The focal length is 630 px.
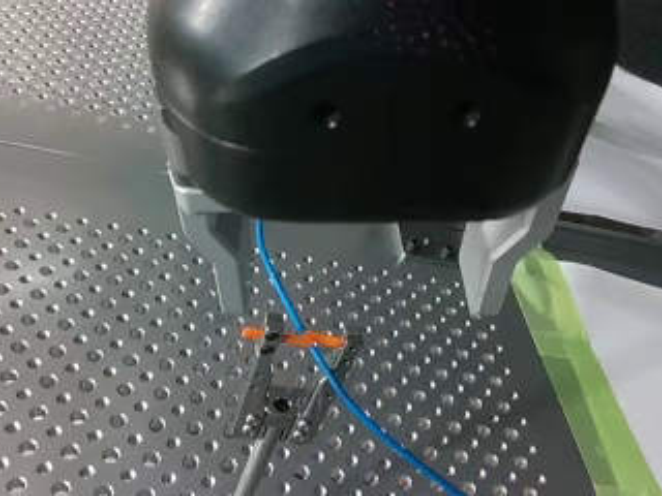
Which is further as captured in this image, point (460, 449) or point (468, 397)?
point (468, 397)

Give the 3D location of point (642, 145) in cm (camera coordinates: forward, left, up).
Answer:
(80.2, -38.8, 12.7)

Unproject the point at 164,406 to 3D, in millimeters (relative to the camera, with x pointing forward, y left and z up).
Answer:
(344, 92, -88)

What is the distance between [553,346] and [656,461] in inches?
3.95

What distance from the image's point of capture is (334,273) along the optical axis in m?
0.463

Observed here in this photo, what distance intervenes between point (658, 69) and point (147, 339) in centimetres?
93.4

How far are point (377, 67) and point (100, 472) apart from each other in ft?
0.973

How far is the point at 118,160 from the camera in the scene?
48.5 cm

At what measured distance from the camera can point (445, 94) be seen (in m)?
0.076

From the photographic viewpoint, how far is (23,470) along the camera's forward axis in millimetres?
299

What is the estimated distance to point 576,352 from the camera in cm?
47.7

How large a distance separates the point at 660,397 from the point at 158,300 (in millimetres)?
369

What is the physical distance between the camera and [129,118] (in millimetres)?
527

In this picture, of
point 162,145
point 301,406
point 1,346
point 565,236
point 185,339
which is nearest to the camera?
point 301,406

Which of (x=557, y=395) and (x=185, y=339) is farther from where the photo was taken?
(x=557, y=395)

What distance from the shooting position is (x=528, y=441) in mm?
402

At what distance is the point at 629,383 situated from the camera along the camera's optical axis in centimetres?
47.0

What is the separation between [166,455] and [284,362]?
9.5 centimetres

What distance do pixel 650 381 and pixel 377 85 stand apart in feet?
1.581

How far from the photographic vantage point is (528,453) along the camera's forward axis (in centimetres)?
39.5

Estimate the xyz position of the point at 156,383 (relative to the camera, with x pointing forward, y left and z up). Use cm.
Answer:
(35.3, 9.9, -7.7)

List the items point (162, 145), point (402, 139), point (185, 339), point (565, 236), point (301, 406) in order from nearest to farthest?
point (402, 139) < point (301, 406) < point (185, 339) < point (162, 145) < point (565, 236)

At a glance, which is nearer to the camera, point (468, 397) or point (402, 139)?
point (402, 139)
